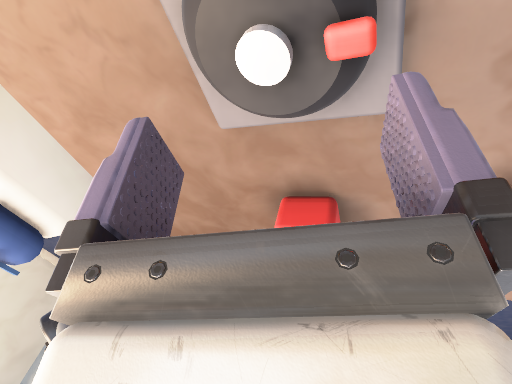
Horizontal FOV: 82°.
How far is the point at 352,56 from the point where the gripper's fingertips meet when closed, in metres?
0.052

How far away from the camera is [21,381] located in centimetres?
374.0

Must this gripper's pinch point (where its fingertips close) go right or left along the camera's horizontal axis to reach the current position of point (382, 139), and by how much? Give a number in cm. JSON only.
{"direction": "right", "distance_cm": 4.8}

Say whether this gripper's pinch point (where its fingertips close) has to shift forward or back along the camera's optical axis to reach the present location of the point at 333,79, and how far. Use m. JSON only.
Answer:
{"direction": "forward", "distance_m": 0.023}

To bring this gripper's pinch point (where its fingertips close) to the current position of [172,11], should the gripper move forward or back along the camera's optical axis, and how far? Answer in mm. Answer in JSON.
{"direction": "forward", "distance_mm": 43}

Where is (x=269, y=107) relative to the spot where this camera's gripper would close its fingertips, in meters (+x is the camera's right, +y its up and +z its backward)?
(0.002, 0.024, -0.046)

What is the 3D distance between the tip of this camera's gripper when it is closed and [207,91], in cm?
10.1

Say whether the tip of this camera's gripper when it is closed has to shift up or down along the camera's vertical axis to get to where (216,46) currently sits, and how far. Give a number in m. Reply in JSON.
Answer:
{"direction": "up", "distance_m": 0.050}

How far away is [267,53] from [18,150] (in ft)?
2.782

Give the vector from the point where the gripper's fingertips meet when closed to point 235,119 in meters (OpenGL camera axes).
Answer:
(-0.021, 0.029, -0.094)

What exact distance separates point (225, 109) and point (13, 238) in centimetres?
79.1

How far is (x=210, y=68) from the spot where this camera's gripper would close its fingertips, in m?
0.064

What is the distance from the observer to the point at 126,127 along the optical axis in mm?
120

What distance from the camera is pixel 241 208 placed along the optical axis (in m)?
0.332

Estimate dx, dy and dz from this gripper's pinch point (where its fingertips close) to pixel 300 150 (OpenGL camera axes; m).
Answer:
(0.031, 0.008, -0.114)

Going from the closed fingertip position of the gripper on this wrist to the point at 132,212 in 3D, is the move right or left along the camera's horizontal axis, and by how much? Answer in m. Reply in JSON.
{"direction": "left", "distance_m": 0.050}

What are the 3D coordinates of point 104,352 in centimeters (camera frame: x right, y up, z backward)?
(-3.1, -3.3, -6.0)

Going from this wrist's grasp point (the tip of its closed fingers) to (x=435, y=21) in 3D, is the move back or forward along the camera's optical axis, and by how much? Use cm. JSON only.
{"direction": "forward", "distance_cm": 2.3}

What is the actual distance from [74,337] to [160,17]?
0.621 ft

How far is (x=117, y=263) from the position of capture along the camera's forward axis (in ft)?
0.241
